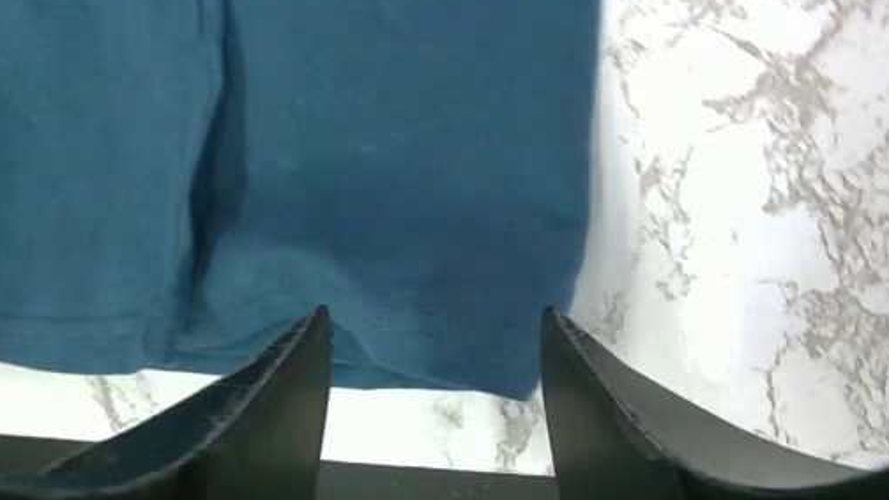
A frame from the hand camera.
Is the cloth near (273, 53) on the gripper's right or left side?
left
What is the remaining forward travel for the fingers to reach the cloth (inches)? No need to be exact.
approx. 4 inches
